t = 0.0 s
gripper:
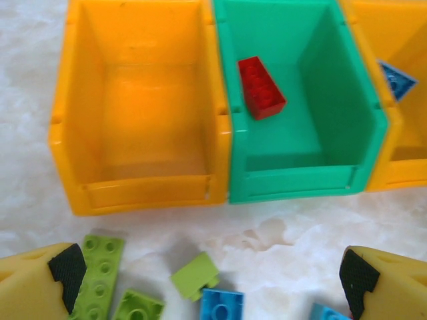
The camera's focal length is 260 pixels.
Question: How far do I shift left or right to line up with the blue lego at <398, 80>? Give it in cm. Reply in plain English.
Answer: Roughly 20.1cm to the right.

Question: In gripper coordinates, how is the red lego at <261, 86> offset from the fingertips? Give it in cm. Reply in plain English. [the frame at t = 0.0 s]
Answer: About 5.1cm to the right, 2.4cm up and 20.4cm forward.

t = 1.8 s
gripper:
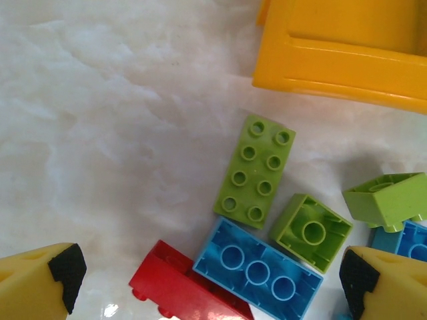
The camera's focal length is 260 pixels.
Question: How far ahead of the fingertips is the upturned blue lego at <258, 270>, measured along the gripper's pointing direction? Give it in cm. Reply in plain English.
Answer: About 3.4cm.

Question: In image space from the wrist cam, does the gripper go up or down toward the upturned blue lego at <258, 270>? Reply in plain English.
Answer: I'd say down.

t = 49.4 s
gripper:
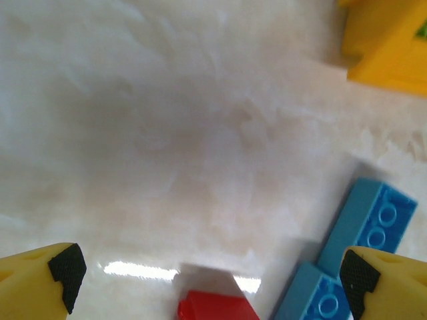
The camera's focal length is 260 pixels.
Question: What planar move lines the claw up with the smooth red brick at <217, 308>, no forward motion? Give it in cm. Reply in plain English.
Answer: Needs 0.3cm to the right and 6.4cm down to point at the smooth red brick at <217, 308>.

